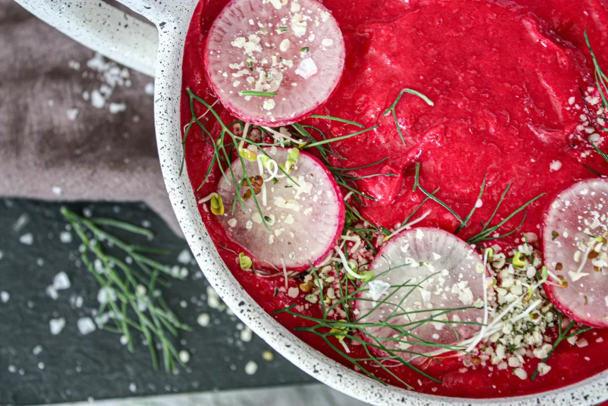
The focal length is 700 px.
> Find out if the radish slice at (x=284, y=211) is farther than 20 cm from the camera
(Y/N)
N
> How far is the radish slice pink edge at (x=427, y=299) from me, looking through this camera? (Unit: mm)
I'd estimate 164 mm.
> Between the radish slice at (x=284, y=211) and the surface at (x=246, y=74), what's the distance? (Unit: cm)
About 3.2 cm, straight-line.
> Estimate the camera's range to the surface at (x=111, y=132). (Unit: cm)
I'd say 22.8 cm.
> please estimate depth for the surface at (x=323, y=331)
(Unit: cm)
About 16.8 cm.
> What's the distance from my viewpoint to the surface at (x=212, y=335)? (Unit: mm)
Depth: 242 mm.
